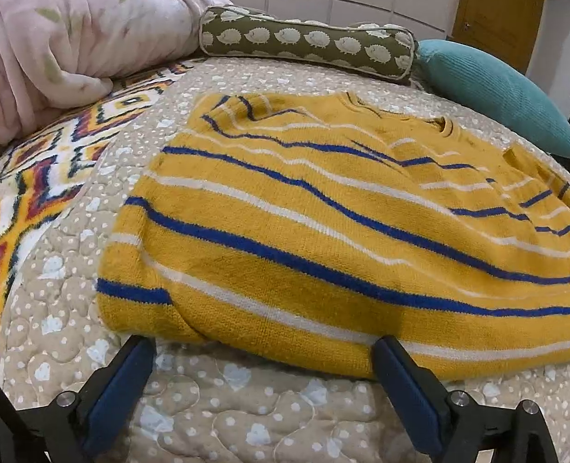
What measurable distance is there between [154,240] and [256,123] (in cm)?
12.0

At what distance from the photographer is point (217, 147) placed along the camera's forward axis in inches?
5.86

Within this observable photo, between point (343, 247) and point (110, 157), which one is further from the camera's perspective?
point (110, 157)

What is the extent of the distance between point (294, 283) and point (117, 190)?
0.456 ft

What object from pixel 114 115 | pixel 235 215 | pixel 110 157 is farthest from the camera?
pixel 114 115

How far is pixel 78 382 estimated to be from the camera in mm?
79

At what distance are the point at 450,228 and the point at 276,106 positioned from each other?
16.4 cm

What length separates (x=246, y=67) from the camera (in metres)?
0.411

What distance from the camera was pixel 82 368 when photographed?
0.084m

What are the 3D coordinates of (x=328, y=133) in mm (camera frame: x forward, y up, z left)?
(170, 62, -28)

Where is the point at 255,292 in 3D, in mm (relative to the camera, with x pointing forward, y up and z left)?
(99, -22, 10)

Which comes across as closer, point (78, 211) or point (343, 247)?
point (343, 247)

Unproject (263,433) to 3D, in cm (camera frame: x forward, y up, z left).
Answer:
(8.2, -7.1, 0.6)

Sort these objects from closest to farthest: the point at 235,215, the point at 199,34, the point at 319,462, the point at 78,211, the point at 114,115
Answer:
the point at 319,462 < the point at 235,215 < the point at 78,211 < the point at 114,115 < the point at 199,34

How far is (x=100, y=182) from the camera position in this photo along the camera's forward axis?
169 mm

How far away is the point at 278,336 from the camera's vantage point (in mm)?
96

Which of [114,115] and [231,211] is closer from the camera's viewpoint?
[231,211]

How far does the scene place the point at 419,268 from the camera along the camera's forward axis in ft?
0.366

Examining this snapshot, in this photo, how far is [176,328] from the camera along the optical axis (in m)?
0.094

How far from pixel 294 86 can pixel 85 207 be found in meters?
0.304

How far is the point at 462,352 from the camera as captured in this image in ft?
0.314

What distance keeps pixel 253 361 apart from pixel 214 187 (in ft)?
0.250

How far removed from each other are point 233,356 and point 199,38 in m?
0.584
